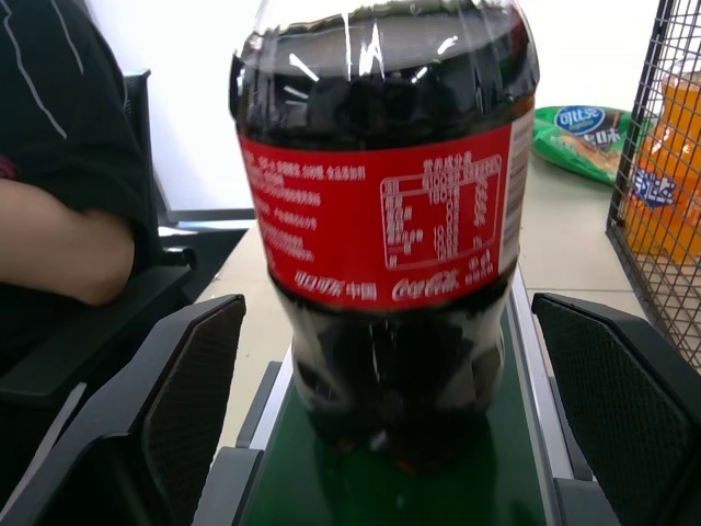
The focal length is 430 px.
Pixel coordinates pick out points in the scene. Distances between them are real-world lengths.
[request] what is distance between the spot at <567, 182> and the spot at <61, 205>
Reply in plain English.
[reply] Measured point to point, the spot at <567, 182> and the spot at <61, 205> are 48.7 cm apart.
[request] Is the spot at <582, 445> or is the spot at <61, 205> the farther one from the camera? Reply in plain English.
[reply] From the camera's viewpoint, the farther of the spot at <582, 445> and the spot at <61, 205> is the spot at <61, 205>.
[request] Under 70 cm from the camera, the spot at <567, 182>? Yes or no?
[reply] Yes
